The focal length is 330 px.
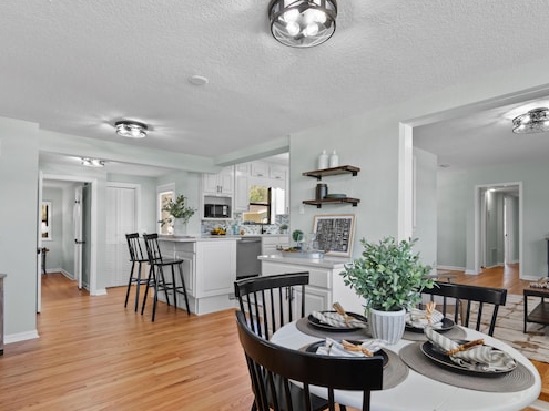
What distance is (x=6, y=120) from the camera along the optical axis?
3640 mm

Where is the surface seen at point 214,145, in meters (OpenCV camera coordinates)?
(-0.85, -0.86, 4.84)

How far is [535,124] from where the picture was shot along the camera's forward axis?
3492 millimetres

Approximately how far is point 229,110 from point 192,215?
3.06 meters

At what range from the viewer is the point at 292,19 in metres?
1.75

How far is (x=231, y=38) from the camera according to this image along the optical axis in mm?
2090

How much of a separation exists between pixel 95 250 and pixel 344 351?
6019mm

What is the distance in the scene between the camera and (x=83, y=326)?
4093 millimetres

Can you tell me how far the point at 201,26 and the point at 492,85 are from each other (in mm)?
2148

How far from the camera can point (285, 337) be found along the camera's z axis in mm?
1390

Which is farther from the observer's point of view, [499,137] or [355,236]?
[499,137]

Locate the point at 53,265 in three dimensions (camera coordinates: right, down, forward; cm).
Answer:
(-570, 156, 884)

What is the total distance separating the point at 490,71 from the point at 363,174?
1.38 meters

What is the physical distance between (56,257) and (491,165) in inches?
425

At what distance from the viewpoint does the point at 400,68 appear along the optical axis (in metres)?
2.43

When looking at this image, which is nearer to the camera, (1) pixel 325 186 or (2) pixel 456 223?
(1) pixel 325 186

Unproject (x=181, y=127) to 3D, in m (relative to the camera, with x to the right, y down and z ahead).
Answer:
(-1.09, -0.91, 4.00)

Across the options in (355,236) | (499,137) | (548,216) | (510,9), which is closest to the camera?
(510,9)

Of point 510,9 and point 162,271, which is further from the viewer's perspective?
point 162,271

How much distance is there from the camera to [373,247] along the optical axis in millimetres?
1286

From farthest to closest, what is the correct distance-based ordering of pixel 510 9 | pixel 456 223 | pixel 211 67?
pixel 456 223 > pixel 211 67 > pixel 510 9

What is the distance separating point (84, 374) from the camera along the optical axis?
2.75 meters

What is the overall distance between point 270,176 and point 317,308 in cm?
424
